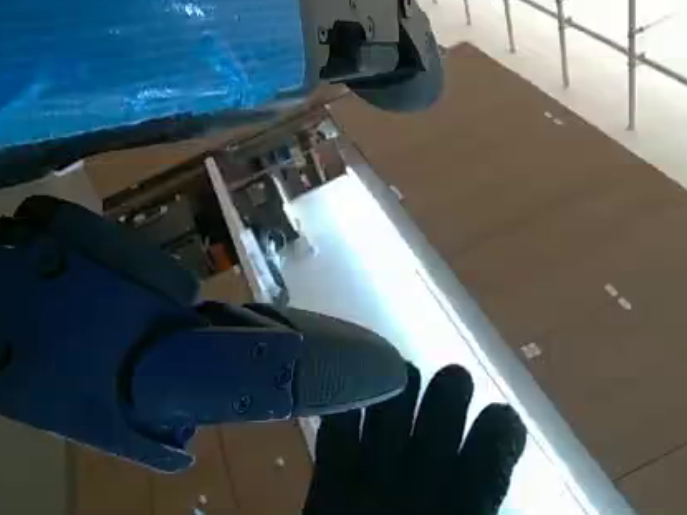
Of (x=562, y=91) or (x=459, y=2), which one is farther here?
(x=459, y=2)

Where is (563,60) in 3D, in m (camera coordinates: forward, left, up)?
(3.512, -1.196, 1.073)

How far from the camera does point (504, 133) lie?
2.861 metres

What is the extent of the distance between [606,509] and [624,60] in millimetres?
2469

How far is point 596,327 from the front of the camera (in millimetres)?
2039

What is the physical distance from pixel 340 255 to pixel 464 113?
0.897 meters

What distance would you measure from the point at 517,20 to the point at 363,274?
6.868ft

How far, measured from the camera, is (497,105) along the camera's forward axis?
9.939 feet

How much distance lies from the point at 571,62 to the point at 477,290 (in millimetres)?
1919

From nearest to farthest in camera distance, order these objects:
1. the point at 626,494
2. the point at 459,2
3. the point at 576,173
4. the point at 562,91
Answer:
the point at 626,494 → the point at 576,173 → the point at 562,91 → the point at 459,2

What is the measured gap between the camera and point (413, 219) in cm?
265.9

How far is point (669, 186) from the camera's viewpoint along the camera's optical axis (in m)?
2.348

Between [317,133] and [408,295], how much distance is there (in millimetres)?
1583

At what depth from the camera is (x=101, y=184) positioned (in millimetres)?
3709

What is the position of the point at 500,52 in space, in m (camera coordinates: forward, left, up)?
(3.913, -0.954, 1.249)

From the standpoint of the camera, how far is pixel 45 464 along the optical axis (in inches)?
81.18

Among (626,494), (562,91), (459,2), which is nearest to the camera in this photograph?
(626,494)

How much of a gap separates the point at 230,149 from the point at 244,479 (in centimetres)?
249.3

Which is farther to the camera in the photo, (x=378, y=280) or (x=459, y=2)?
(x=459, y=2)

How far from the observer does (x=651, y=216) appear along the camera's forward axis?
227.4cm

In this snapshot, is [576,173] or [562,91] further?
[562,91]

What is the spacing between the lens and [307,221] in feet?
11.151

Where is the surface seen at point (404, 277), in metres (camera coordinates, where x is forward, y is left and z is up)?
(2.872, -0.266, -0.084)
